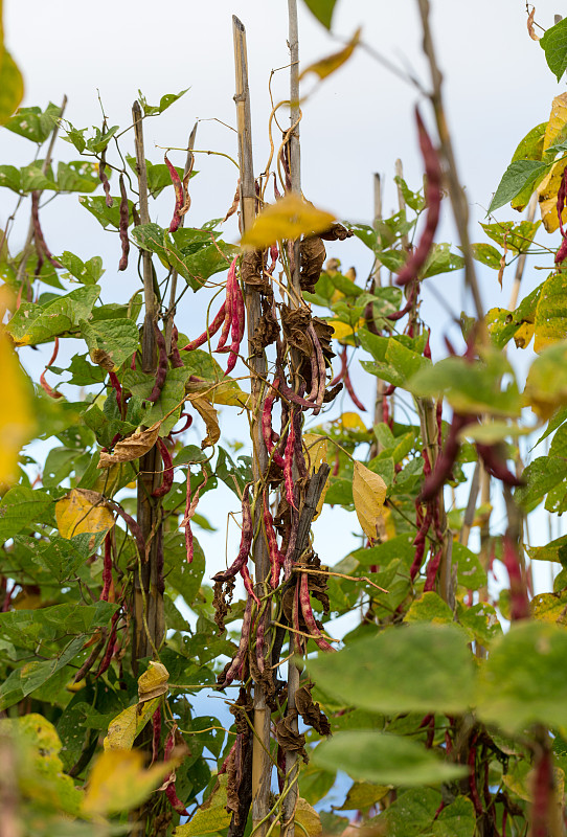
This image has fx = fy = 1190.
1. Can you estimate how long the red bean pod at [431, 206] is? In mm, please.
136
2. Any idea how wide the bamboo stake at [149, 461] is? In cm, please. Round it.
3
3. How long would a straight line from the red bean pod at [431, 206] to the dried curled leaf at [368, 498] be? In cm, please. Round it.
90
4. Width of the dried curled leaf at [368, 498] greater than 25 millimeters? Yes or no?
Yes
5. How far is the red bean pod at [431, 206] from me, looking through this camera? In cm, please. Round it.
96
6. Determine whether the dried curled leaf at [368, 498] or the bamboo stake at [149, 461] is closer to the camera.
dried curled leaf
